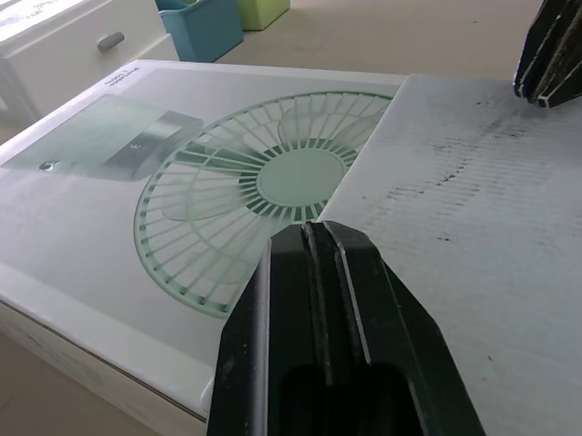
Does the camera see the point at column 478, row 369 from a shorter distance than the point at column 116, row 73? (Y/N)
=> Y
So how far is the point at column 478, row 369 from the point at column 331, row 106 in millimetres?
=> 112 millimeters
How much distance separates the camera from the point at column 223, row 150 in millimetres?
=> 154 millimeters
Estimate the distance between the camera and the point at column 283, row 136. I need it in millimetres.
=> 154 millimeters
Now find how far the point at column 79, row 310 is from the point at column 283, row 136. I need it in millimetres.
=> 87 millimeters
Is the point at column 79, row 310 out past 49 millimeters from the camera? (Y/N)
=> Y
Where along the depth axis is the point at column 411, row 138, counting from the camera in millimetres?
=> 139 millimeters
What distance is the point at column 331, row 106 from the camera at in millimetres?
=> 163 millimeters
